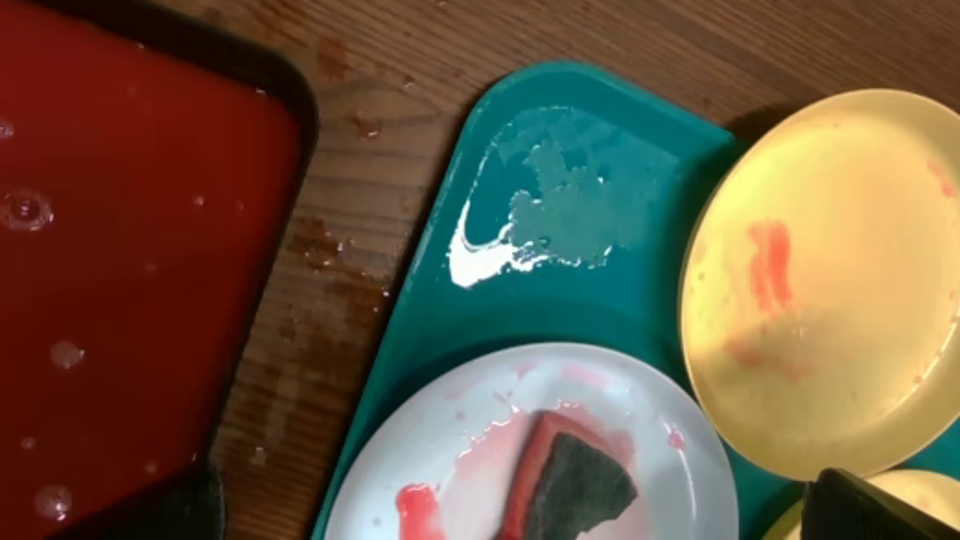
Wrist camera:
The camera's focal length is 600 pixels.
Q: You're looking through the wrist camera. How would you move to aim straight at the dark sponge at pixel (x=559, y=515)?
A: right: 0.7 in / down: 4.8 in
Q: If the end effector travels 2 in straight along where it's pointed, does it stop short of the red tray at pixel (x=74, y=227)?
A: yes
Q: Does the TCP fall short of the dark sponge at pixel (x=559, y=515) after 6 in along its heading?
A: no
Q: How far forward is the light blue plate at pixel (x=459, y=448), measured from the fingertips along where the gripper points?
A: 5.2 in
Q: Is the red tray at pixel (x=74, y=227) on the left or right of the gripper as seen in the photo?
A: left
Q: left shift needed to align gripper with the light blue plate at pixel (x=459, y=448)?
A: yes
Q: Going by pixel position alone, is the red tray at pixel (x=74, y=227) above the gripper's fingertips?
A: yes
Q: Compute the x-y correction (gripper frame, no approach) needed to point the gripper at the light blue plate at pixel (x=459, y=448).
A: left: 0.9 in / down: 4.2 in
